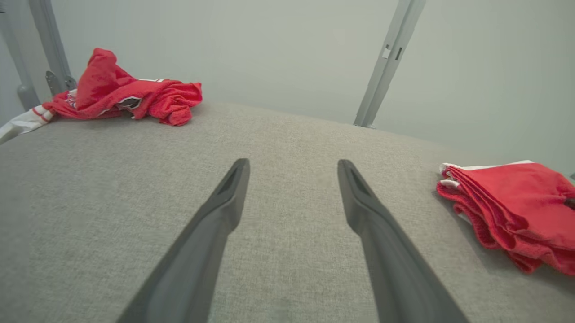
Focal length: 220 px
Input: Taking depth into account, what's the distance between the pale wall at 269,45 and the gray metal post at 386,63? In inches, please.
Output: 14.0 inches.
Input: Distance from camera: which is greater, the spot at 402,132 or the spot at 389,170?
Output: The spot at 402,132.
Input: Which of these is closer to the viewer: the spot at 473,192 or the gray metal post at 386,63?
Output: The spot at 473,192.
